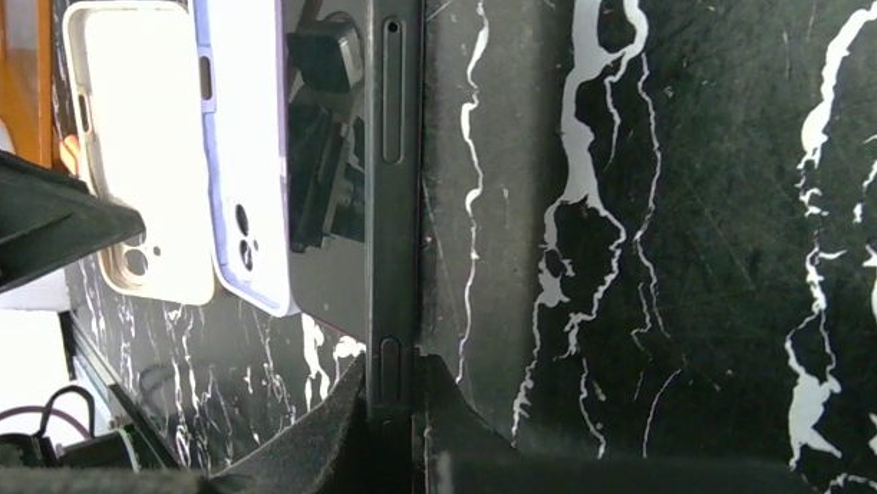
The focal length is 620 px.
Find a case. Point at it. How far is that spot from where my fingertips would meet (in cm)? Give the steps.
Where the fingertips would meet: pixel (397, 367), depth: about 14.9 cm
Case: pixel (131, 61), depth: about 31.2 cm
Forward = object depth - fingertip depth = 31.2 - 14.9 = 16.3 cm
Right of the fingertips: about -14.3 cm
Down from the fingertips: about -13.5 cm
Total distance = sqrt(forward^2 + right^2 + down^2) = sqrt(16.3^2 + (-14.3)^2 + (-13.5)^2) = 25.5 cm
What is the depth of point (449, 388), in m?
0.116
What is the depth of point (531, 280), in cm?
16.7
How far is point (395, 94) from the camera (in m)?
0.095
